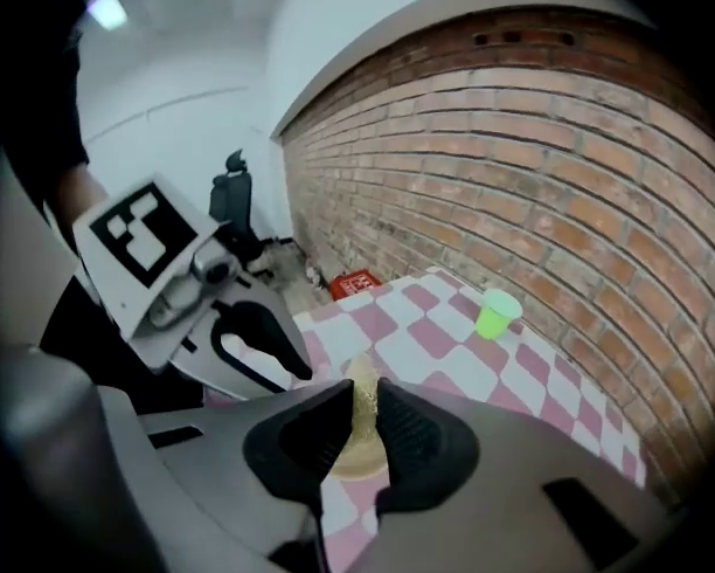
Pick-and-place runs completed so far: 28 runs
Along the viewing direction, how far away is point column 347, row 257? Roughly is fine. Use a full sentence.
Point column 347, row 257 appears at a camera distance of 108 cm.
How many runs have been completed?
28 runs have been completed so far.
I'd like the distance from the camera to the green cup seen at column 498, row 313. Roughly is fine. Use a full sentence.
The distance between the camera and the green cup seen at column 498, row 313 comes out to 25 cm.
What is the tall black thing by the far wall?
An office chair
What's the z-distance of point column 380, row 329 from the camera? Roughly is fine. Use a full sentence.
Point column 380, row 329 sits 32 cm from the camera.
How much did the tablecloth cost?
Can't tell from the photo
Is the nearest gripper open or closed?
Nearly closed, around a pale yellow object
